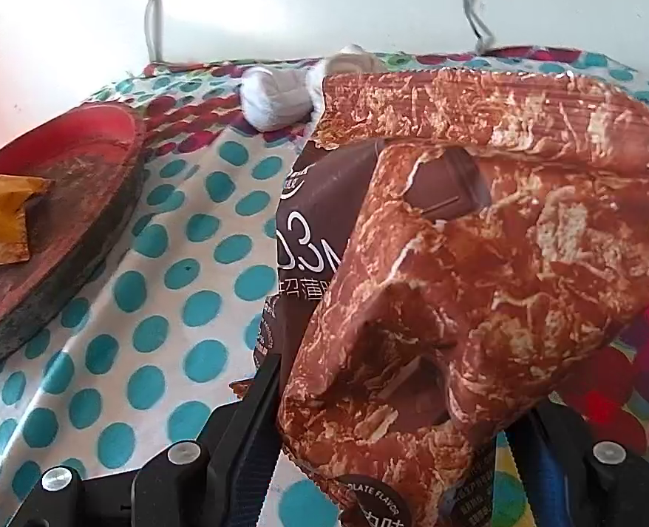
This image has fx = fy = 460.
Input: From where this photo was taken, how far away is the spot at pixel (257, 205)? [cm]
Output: Around 29.2 cm.
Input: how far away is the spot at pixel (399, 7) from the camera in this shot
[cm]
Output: Around 38.1 cm.
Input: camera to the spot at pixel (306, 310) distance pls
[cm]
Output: Around 11.5 cm.
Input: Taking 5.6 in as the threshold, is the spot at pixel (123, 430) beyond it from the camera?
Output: Yes.
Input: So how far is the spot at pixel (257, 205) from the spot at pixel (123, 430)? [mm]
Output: Around 162 mm.
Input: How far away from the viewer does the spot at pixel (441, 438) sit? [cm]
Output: Around 7.6 cm.
